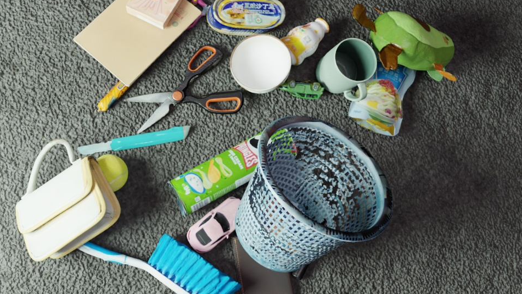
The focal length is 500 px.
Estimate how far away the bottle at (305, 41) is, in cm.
98.6
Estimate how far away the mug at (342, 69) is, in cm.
95.7
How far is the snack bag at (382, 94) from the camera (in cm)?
100.1
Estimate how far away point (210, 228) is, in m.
0.883
